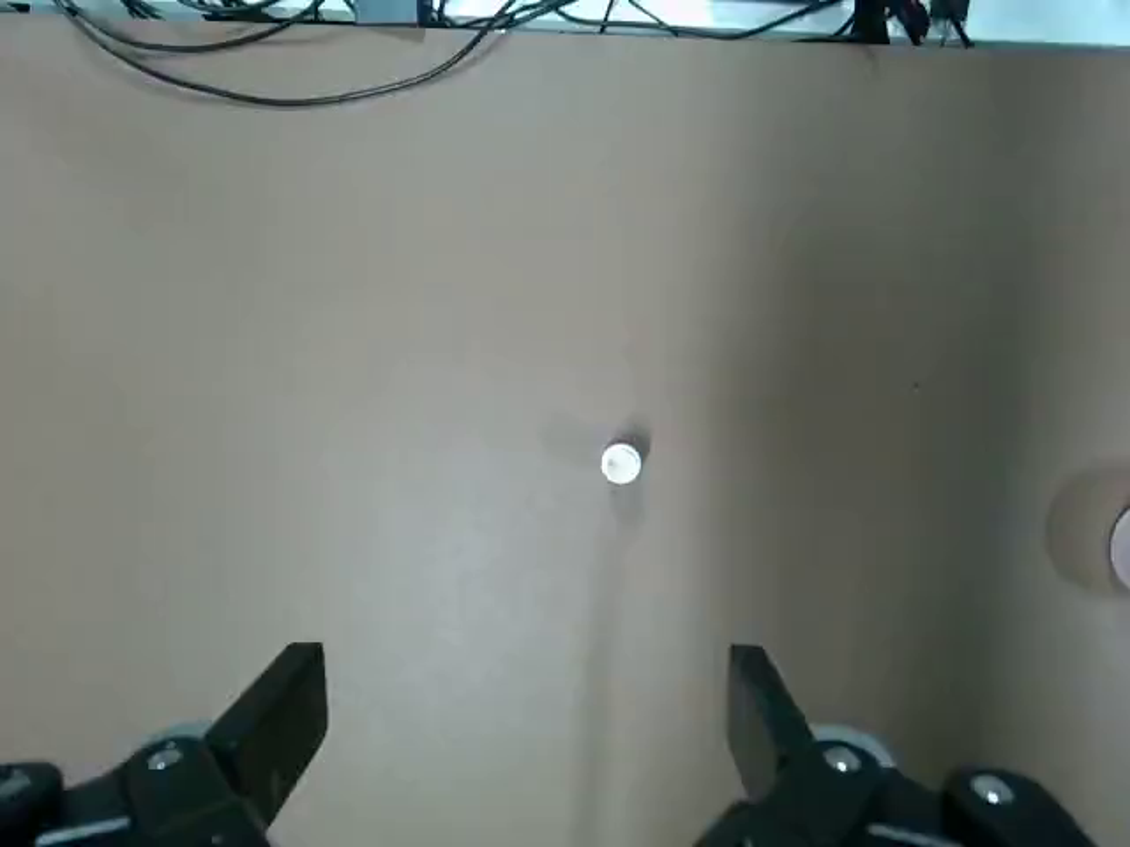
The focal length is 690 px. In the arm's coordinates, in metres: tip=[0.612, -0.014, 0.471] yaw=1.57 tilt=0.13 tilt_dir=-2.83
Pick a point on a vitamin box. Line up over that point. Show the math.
Vitamin box: pixel (620, 464)
Where the gripper would land: (588, 485)
Offset right in the image ≈ 0.028 m
Offset up in the image ≈ 0.022 m
Image right, in the arm's axes = (cos(yaw), sin(yaw)) = (cos(1.57), sin(1.57)) = (0.001, 1.000)
Image up, in the arm's axes = (-sin(yaw), cos(yaw)) = (-1.000, 0.001)
Move = offset right · image right + offset up · image up = 0.028 · (0.001, 1.000) + 0.022 · (-1.000, 0.001) = (-0.022, 0.028) m
New position = tip + move = (0.612, -0.014) + (-0.022, 0.028) = (0.590, 0.014) m
Distance to move = √((-0.022)² + 0.028²) = 0.036 m
Lined up before moving (within 0.02 m)? 0.036 ≥ 0.02, so no
